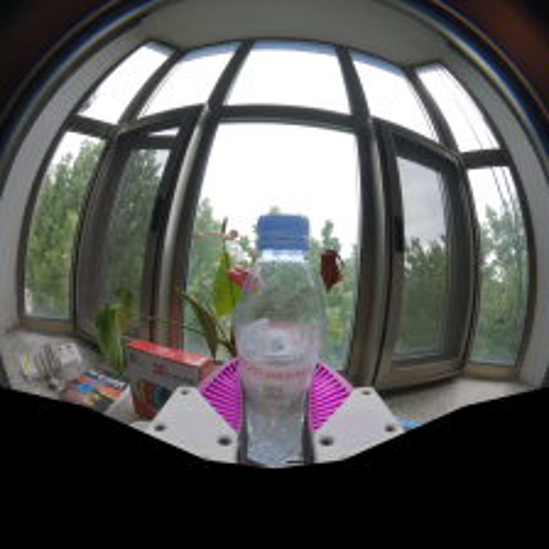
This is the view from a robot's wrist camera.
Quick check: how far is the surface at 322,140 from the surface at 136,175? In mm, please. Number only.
850
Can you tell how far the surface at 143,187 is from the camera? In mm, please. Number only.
749
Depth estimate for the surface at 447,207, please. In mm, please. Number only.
713
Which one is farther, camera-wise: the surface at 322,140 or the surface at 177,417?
surface at 322,140
